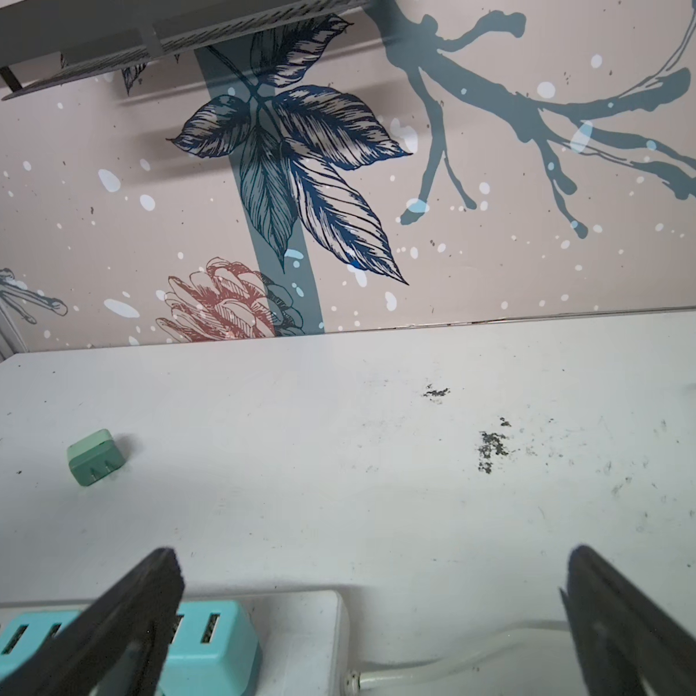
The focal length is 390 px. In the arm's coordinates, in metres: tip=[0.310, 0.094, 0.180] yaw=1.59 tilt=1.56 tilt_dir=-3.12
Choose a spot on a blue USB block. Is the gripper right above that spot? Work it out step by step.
Blue USB block: pixel (214, 656)
Going straight down, the gripper lands: below the picture
Offset right in the picture: about -0.084 m
Offset up in the picture: about 0.035 m
Picture right, in the arm's axes = (cos(yaw), sin(yaw)) = (cos(1.59), sin(1.59)) = (-0.019, 1.000)
Picture up, in the arm's axes = (-sin(yaw), cos(yaw)) = (-1.000, -0.019)
Move = offset right * picture right + offset up * picture up = -0.084 * (-0.019, 1.000) + 0.035 * (-1.000, -0.019) = (-0.033, -0.085) m
New position = tip + move = (0.310, 0.094) + (-0.033, -0.085) = (0.277, 0.009) m
Length of the move = sqrt((-0.033)^2 + (-0.085)^2) = 0.091 m
Lined up (within 0.02 m)? 0.091 >= 0.02, so no
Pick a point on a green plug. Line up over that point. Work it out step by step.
Green plug: pixel (94, 455)
Going straight down, the gripper lands: below the picture
Offset right in the picture: about -0.296 m
Offset up in the picture: about 0.235 m
Picture right, in the arm's axes = (cos(yaw), sin(yaw)) = (cos(1.59), sin(1.59)) = (-0.019, 1.000)
Picture up, in the arm's axes = (-sin(yaw), cos(yaw)) = (-1.000, -0.019)
Move = offset right * picture right + offset up * picture up = -0.296 * (-0.019, 1.000) + 0.235 * (-1.000, -0.019) = (-0.229, -0.300) m
New position = tip + move = (0.310, 0.094) + (-0.229, -0.300) = (0.081, -0.206) m
Length of the move = sqrt((-0.229)^2 + (-0.300)^2) = 0.377 m
Already lined up (within 0.02 m)? 0.377 >= 0.02, so no
